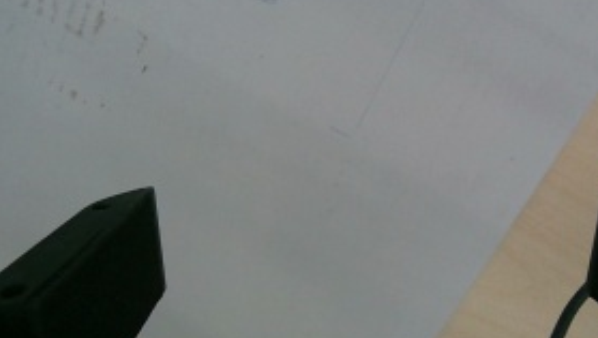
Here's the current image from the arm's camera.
1. Tell me how far into the scene the spot at [243, 75] sits, measured from the camera. Answer in cm. Use a full sentence.
The spot at [243, 75] sits 33.9 centimeters from the camera.
2. What's the camera depth reading for the spot at [299, 332] (cm)? Use a full sentence.
From where the picture was taken, the spot at [299, 332] is about 36.5 centimeters away.
3. From where this photo was taken, how far away is the spot at [185, 315] (cm)? Use a full sentence.
The depth at the spot at [185, 315] is 37.8 centimeters.
4. Find the depth of the spot at [354, 63]. Answer in cm. Use a full sentence.
The distance from the camera to the spot at [354, 63] is 32.5 centimeters.
5. What's the depth of the spot at [305, 210] in this frame (cm)? Use a full sentence.
The estimated depth of the spot at [305, 210] from the camera is 34.8 centimeters.
